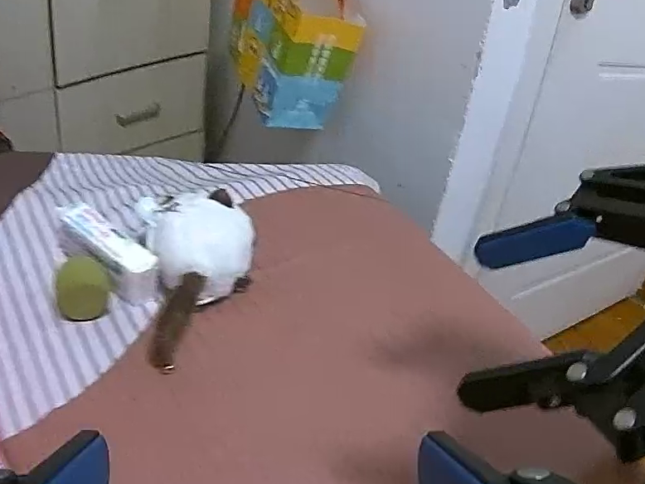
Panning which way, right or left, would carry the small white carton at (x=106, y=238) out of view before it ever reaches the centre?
right
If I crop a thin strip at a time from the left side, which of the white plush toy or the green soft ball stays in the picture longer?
the white plush toy
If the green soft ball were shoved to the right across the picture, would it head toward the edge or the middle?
the middle
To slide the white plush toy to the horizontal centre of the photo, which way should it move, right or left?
right
